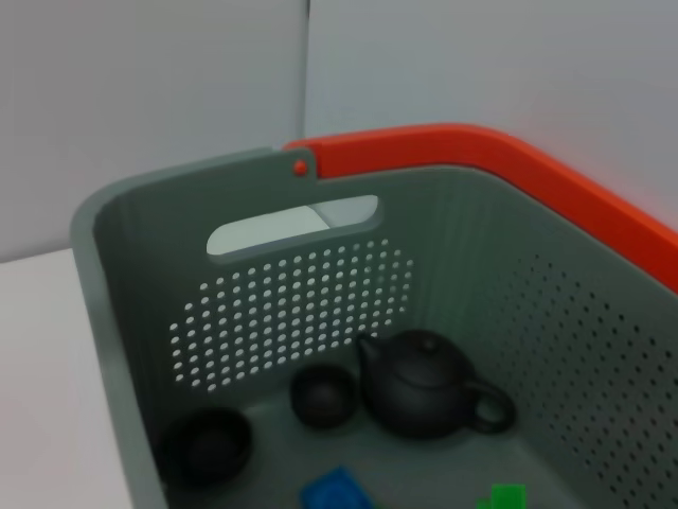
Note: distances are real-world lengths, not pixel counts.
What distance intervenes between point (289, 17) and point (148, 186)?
313 millimetres

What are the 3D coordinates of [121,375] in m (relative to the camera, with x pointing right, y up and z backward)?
(-0.093, -0.049, -0.266)

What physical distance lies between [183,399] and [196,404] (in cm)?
1.2

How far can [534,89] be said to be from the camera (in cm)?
37.8

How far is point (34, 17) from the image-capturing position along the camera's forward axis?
48.0 centimetres

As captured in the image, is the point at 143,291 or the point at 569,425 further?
the point at 569,425

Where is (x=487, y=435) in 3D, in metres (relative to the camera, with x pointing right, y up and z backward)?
(0.101, -0.127, -0.459)

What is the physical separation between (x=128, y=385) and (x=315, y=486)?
19.0 cm

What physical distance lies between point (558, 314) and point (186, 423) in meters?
0.245

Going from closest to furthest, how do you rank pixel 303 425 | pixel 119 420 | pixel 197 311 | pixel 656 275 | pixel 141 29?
pixel 119 420, pixel 656 275, pixel 197 311, pixel 303 425, pixel 141 29

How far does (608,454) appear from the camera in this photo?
387 millimetres

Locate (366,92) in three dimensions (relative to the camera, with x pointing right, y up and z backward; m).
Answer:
(0.017, 0.139, -0.543)

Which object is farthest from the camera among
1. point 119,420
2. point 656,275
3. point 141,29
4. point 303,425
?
point 141,29

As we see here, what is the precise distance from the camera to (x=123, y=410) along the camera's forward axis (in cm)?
25.5

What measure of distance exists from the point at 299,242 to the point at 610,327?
0.189 metres

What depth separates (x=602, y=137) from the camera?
346 mm

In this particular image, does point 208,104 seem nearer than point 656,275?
No

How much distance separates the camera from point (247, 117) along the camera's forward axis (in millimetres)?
622

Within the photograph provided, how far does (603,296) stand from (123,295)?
259 millimetres

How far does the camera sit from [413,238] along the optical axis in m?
0.438

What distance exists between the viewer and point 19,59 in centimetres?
49.3

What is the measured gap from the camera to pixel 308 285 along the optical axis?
425mm

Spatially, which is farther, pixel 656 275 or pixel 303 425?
pixel 303 425
